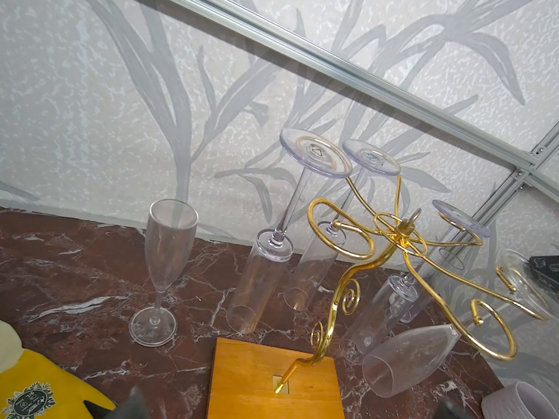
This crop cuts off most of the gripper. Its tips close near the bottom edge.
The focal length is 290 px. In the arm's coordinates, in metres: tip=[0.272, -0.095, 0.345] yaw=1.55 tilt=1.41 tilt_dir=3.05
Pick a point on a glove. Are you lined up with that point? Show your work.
Glove: at (22, 411)
Going straight down, the gripper lands: below the image
Error right in the image ≈ -0.171 m
Error up in the image ≈ 0.105 m
Image right, in the arm's axes = (cos(yaw), sin(yaw)) = (cos(1.55), sin(1.55)) = (0.021, 1.000)
Image up, in the arm's axes = (-sin(yaw), cos(yaw)) = (-1.000, 0.021)
Move = error right × image right + error up × image up = -0.171 × (0.021, 1.000) + 0.105 × (-1.000, 0.021) = (-0.109, -0.169) m
Goal = tip + move = (0.272, -0.095) + (-0.109, -0.169) = (0.163, -0.264) m
Distance to move = √((-0.109)² + (-0.169)²) = 0.201 m
Lined up (within 0.02 m)? 0.201 ≥ 0.02, so no
